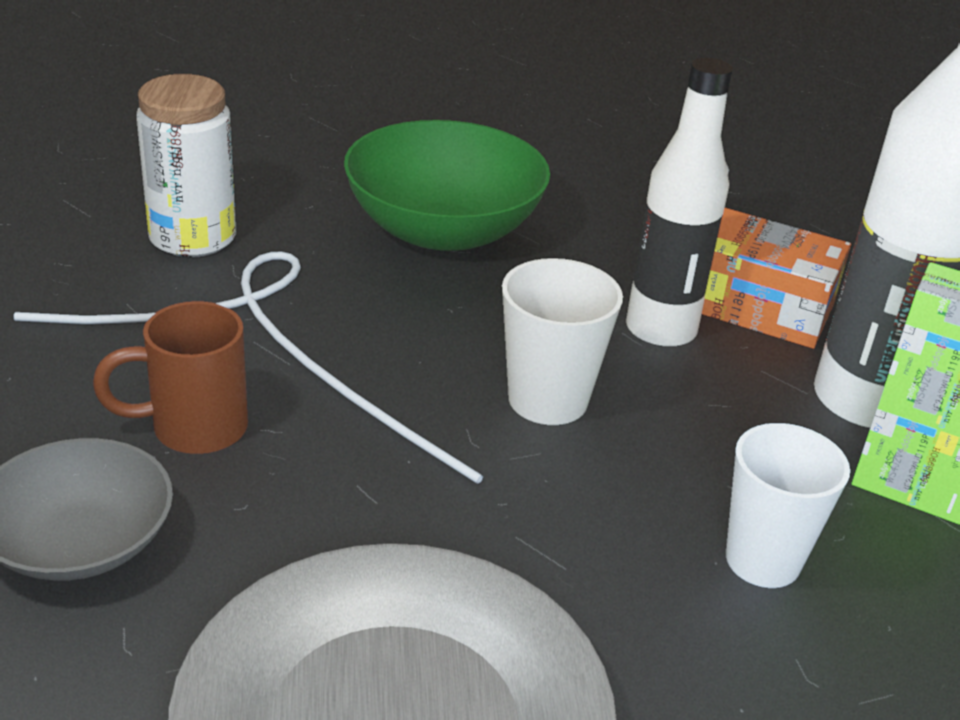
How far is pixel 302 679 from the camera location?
71.2cm

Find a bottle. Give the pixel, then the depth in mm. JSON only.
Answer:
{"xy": [683, 215], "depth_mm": 944}

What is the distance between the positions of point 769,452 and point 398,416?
27.4 cm

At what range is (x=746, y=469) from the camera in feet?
2.49

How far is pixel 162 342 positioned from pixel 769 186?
0.67 metres

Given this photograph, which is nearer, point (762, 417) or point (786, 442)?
point (786, 442)

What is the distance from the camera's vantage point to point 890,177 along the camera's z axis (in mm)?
851

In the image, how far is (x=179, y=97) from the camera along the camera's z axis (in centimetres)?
100.3

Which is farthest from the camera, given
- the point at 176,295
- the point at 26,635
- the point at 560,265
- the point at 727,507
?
the point at 176,295

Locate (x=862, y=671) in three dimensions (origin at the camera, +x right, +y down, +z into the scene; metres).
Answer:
(0.233, 0.190, 0.752)

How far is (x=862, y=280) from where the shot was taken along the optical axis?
89.8 cm

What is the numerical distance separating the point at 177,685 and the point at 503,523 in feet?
0.81

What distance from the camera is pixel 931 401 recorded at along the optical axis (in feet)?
2.71

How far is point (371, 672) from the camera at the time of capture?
2.361ft

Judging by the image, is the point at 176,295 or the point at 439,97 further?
the point at 439,97

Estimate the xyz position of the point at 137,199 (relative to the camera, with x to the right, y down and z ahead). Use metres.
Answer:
(-0.317, -0.149, 1.144)

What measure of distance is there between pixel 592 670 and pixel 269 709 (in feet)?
0.61

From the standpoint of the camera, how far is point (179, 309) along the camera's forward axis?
0.87m

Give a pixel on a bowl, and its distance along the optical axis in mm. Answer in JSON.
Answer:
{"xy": [79, 507], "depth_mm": 811}
